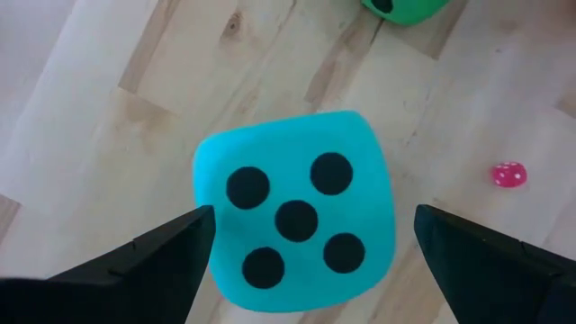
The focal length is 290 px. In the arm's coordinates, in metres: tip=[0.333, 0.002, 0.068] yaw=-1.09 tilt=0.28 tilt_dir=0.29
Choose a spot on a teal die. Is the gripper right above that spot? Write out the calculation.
Teal die: pixel (295, 211)
Where the gripper would land: (316, 213)
Offset right in the picture ≈ -0.008 m
Offset up in the picture ≈ 0.001 m
Picture right, in the arm's axes = (cos(yaw), sin(yaw)) = (cos(-1.09), sin(-1.09)) = (0.462, -0.887)
Picture up, in the arm's axes = (-sin(yaw), cos(yaw)) = (0.887, 0.462)
Move = offset right · picture right + offset up · picture up = -0.008 · (0.462, -0.887) + 0.001 · (0.887, 0.462) = (-0.003, 0.008) m
New position = tip + move = (0.333, 0.002) + (-0.003, 0.008) = (0.330, 0.010) m
Distance to move = √((-0.003)² + 0.008²) = 0.009 m
Lined up (within 0.02 m)? 0.009 < 0.02, so yes
